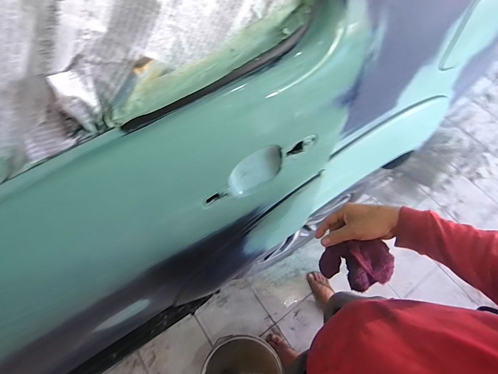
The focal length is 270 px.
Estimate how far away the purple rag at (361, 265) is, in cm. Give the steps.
Opposite edges: (318, 265), (394, 265)
Actual span ≈ 14.0 cm
Span in pixels = 394 - 318 = 76 px
Distance from the camera = focal length × actual span / span in pixels = 270 × 14.0 / 76 = 49.7 cm
